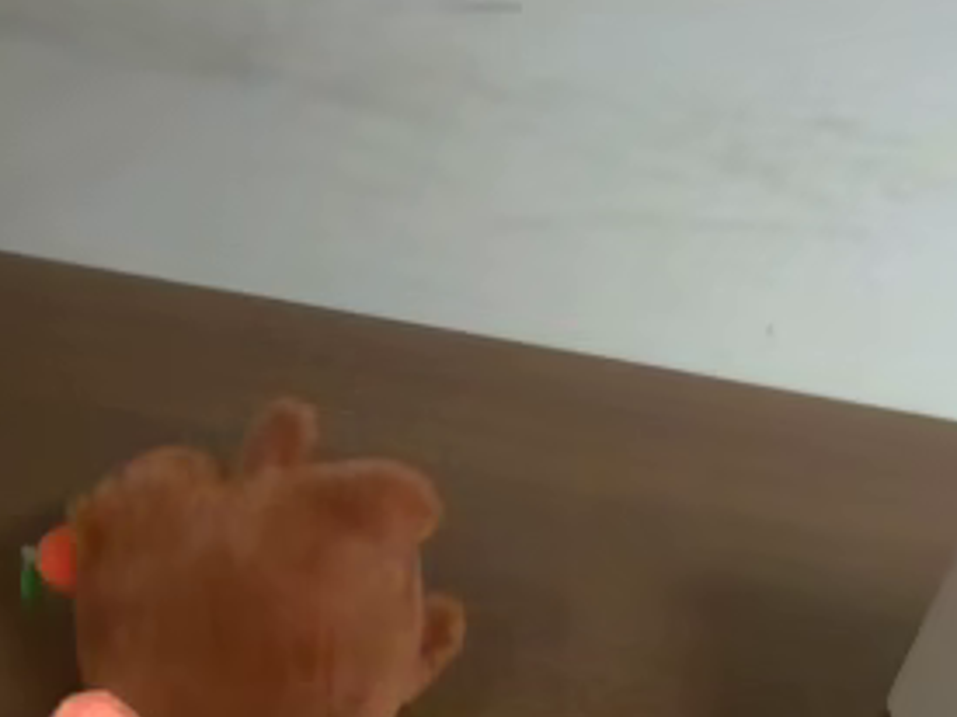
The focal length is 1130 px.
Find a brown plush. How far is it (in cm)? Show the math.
Position in the image: (262, 628)
Edge pixels: (80, 662), (436, 522)
Size in the image = √((436 − 80)² + (662 − 522)²) = 383 px
Actual size ≈ 10.3 cm
Distance from the camera = focal length × actual size / size in the image = 1130 × 10.3 / 383 = 30.4 cm
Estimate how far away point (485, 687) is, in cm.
37.7
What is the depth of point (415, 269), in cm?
61.4
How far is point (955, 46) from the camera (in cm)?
54.1
